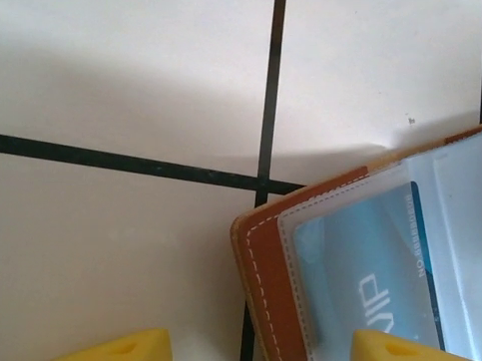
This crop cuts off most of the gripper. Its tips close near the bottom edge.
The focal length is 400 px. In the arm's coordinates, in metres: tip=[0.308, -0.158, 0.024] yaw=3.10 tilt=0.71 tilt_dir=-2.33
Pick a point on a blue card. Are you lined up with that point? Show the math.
Blue card: pixel (367, 281)
Going straight down, the gripper lands at: (254, 343)
Offset right in the image ≈ 0.034 m
Offset up in the image ≈ 0.013 m
Image right, in the arm's axes = (cos(yaw), sin(yaw)) = (cos(3.10), sin(3.10)) = (-0.999, 0.042)
Image up, in the arm's axes = (-sin(yaw), cos(yaw)) = (-0.042, -0.999)
Move = offset right × image right + offset up × image up = 0.034 × (-0.999, 0.042) + 0.013 × (-0.042, -0.999) = (-0.035, -0.012) m
Goal = tip + move = (0.308, -0.158) + (-0.035, -0.012) = (0.273, -0.170) m
Length of the move = √((-0.035)² + (-0.012)²) = 0.037 m
Lined up (within 0.02 m)? 0.037 ≥ 0.02, so no
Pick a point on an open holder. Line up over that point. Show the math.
Open holder: pixel (272, 292)
Going straight down, the gripper lands at: (254, 343)
Offset right in the image ≈ 0.002 m
Offset up in the image ≈ 0.012 m
Image right, in the arm's axes = (cos(yaw), sin(yaw)) = (cos(3.10), sin(3.10)) = (-0.999, 0.042)
Image up, in the arm's axes = (-sin(yaw), cos(yaw)) = (-0.042, -0.999)
Move = offset right × image right + offset up × image up = 0.002 × (-0.999, 0.042) + 0.012 × (-0.042, -0.999) = (-0.003, -0.012) m
Goal = tip + move = (0.308, -0.158) + (-0.003, -0.012) = (0.305, -0.170) m
Length of the move = √((-0.003)² + (-0.012)²) = 0.012 m
Lined up before moving (within 0.02 m)? 0.012 < 0.02, so yes
